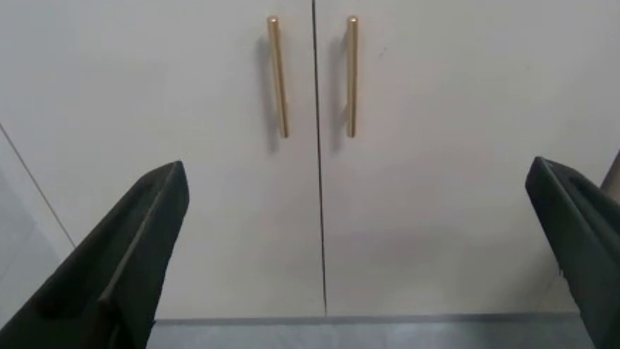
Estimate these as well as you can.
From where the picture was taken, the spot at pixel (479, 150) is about 59.7 centimeters away.
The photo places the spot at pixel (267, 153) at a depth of 60.5 centimeters.
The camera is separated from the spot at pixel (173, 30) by 49.8 centimeters.
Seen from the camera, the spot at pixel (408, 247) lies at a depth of 73.0 centimeters.
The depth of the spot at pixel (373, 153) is 60.2 centimeters.
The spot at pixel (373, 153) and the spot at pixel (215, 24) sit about 24.8 centimeters from each other.
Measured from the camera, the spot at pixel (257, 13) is 48.3 centimeters away.
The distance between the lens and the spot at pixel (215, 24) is 49.3 centimeters.
